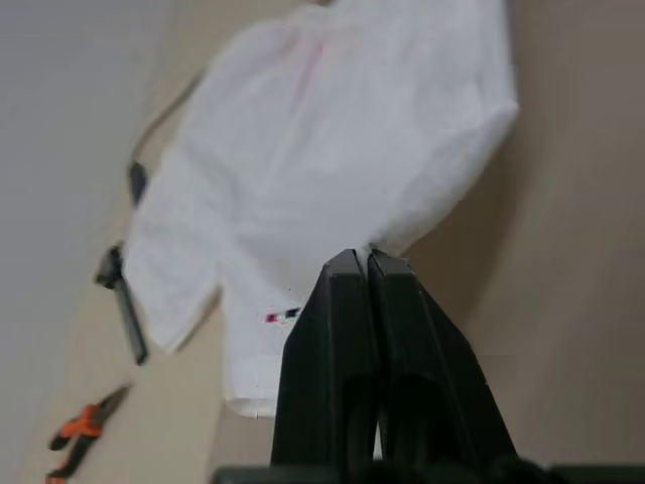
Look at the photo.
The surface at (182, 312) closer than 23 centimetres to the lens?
no
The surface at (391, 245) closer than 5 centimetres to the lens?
no
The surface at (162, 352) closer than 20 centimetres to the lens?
no
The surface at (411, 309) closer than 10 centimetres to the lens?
yes
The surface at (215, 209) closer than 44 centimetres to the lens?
yes
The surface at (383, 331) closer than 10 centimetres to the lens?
yes
